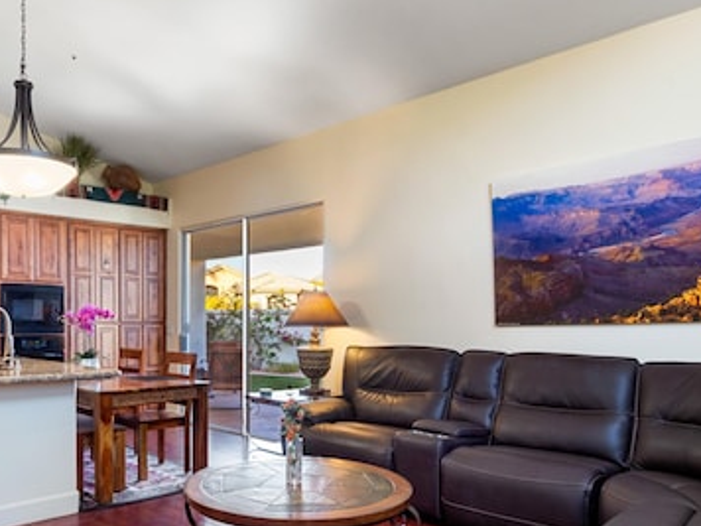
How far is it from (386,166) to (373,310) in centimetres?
116

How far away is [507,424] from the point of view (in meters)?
3.63

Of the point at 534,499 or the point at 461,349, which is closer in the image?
the point at 534,499

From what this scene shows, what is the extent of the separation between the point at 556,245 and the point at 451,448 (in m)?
1.50

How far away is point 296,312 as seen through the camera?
15.3 ft

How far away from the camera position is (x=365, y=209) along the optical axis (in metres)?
5.07

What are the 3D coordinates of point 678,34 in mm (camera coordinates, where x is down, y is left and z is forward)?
(-1239, -1785, 3667)

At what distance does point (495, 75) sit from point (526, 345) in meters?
1.86

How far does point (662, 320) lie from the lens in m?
3.60

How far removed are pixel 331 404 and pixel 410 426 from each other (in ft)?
2.04

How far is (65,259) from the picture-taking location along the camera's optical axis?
616 centimetres

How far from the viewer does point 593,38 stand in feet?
12.9

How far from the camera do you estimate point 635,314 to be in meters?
3.70

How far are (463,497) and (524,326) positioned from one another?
1333 millimetres

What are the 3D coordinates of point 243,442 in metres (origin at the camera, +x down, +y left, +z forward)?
(1.76, 1.06, 5.57)

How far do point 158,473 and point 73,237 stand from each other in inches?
124

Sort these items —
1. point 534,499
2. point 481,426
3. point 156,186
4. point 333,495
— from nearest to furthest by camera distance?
point 333,495
point 534,499
point 481,426
point 156,186

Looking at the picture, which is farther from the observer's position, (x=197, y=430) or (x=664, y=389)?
(x=197, y=430)

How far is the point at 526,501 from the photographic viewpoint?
9.78 ft

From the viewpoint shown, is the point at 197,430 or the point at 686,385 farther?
the point at 197,430

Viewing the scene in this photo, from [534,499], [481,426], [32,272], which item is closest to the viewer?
[534,499]

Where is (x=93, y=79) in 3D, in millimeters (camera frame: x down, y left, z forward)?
(-1620, 2311, 5250)

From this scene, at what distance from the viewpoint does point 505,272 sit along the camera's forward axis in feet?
13.8
